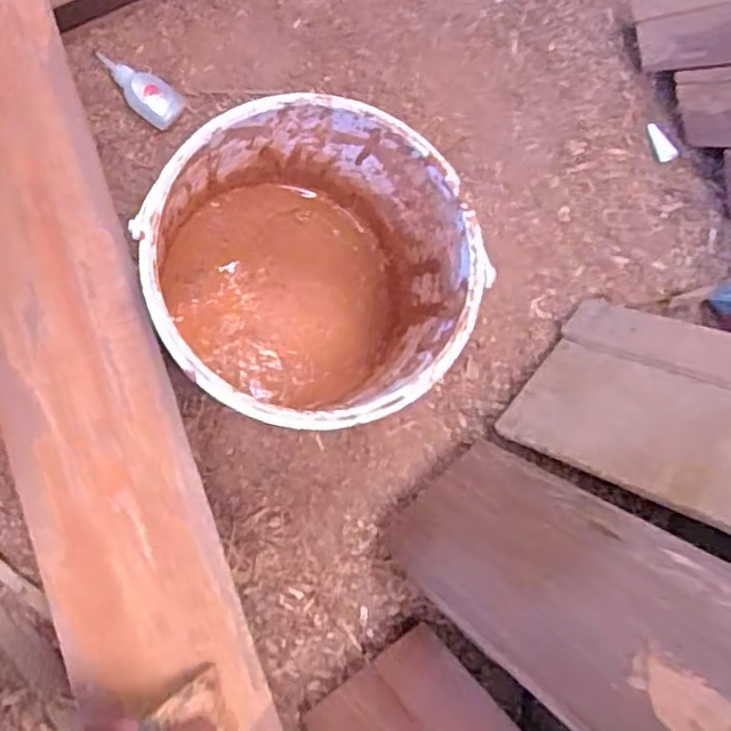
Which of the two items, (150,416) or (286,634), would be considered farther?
(286,634)

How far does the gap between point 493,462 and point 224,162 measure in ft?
0.91

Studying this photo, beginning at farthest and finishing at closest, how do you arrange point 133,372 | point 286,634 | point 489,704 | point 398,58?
1. point 398,58
2. point 286,634
3. point 489,704
4. point 133,372

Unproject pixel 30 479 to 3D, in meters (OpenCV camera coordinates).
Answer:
(-0.200, 0.067, 0.386)

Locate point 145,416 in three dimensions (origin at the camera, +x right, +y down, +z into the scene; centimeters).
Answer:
(-13.5, 3.0, 40.3)

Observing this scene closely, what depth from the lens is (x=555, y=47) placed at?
24.27 inches

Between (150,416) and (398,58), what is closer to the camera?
(150,416)

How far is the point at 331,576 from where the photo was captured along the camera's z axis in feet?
1.76

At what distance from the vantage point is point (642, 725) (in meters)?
0.36

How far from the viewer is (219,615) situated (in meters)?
0.41

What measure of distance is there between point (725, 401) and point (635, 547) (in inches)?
5.90

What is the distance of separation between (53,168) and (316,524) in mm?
320

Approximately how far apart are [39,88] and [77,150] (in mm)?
48

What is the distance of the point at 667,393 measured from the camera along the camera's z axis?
20.96 inches

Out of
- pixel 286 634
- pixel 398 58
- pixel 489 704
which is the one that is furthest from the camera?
pixel 398 58

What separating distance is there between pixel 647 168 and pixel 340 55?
0.28m

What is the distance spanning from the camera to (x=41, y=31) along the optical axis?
0.38 m

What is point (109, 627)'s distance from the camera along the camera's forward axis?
0.39 metres

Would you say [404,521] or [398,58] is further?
[398,58]

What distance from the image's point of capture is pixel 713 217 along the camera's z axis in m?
0.64

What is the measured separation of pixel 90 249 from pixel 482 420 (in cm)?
32.7

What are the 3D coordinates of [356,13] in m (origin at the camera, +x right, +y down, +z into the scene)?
(-0.009, -0.315, 0.577)

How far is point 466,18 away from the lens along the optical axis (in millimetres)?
599
